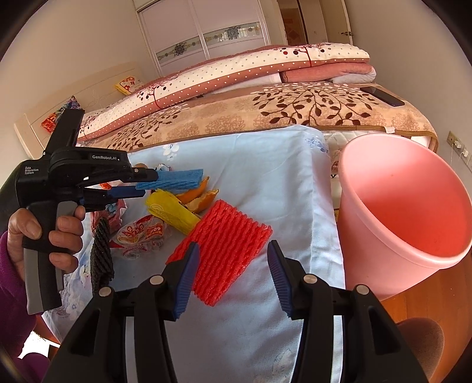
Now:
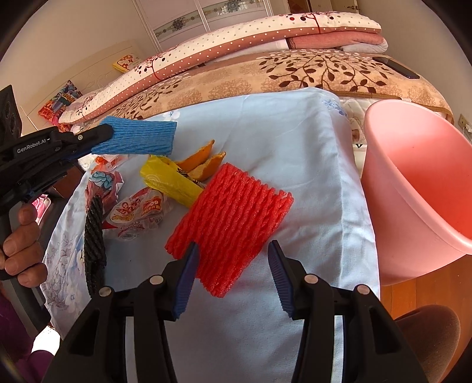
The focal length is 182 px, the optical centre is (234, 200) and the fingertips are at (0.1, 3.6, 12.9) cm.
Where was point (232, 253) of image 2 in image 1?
[222, 271]
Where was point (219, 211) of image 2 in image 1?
[212, 237]
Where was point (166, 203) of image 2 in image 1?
[166, 230]
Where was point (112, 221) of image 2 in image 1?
[118, 242]
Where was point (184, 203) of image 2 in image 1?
[182, 230]
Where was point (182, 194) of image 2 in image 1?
[182, 222]
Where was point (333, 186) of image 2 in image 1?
[306, 218]
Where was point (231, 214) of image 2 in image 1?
[222, 240]
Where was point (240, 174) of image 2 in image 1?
[230, 209]
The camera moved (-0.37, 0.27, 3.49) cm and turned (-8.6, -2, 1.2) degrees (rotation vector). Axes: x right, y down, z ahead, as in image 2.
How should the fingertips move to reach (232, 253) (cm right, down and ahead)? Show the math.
Same point in image 1: (222, 271)
Lens distortion: too large to triangulate
Depth ≈ 11.9 cm
Right of the camera = (x - centre x) × depth / focal length = (232 - 234) × 11.9 / 182 = -0.1 cm
Down from the camera = (y - centre y) × depth / focal length = (253 - 200) × 11.9 / 182 = 3.5 cm
From the fingertips = (right, down, depth) - fingertips = (-0.1, 3.5, 11.9) - (0.1, 3.6, 12.9) = (-0.2, -0.1, -1.0) cm
Would closing now pinch that exact spot? yes
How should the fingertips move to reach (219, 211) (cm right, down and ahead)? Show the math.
Same point in image 1: (212, 237)
Lens distortion: small
With the camera's turn undone = (212, 237) rotated by (8.6, 2, -1.2) degrees = (219, 209)
Parallax in y = 209 - 211 = -2 px, too small to triangulate
Depth ≈ 13.0 cm
Right of the camera = (x - centre x) × depth / focal length = (219 - 234) × 13.0 / 182 = -1.1 cm
Down from the camera = (y - centre y) × depth / focal length = (211 - 200) × 13.0 / 182 = 0.8 cm
From the fingertips = (right, down, depth) - fingertips = (-1.1, 0.8, 13.0) - (0.1, 3.6, 12.9) = (-1.2, -2.8, 0.1) cm
Would closing now pinch that exact spot? no
